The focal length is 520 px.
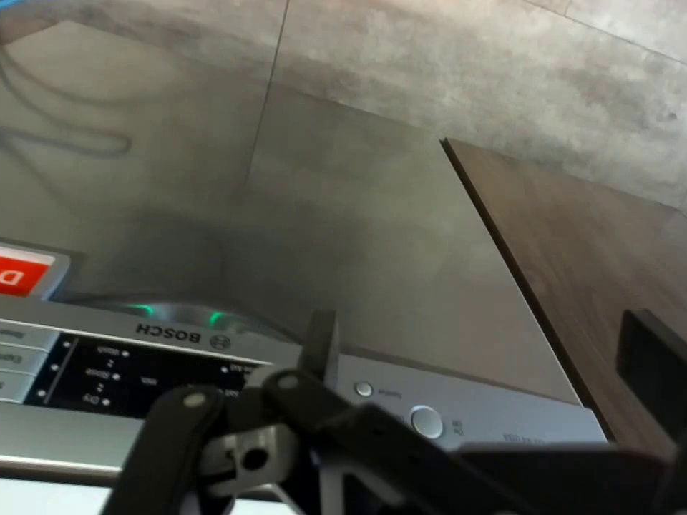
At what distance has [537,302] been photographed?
1.665 feet

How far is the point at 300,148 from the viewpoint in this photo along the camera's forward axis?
656 millimetres

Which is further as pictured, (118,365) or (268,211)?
(268,211)

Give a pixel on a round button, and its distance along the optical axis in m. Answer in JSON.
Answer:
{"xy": [428, 422], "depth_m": 0.316}

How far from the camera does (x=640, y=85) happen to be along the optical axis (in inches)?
37.59

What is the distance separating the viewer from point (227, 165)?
55.2 centimetres

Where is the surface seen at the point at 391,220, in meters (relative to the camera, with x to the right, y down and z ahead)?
(0.051, -0.039, 0.556)

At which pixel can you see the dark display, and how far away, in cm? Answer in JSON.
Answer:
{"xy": [150, 368], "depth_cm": 28.7}

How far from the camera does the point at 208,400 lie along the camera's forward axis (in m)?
0.108

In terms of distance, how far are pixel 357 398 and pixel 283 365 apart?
1.90 inches

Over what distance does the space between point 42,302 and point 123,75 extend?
470 mm

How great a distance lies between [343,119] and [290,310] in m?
0.501

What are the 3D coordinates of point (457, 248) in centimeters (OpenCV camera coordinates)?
(12.1, -0.9, 54.7)

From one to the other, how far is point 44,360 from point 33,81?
43.3cm

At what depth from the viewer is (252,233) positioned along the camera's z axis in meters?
0.455

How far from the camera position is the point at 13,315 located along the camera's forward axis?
291 mm

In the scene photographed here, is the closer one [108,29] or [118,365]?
[118,365]

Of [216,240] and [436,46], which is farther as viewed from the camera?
[436,46]

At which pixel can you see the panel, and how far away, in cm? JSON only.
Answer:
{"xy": [86, 433], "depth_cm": 25.2}

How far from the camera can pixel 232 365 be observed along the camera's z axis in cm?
30.3

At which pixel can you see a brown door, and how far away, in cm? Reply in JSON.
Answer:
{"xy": [586, 251], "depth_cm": 65.8}
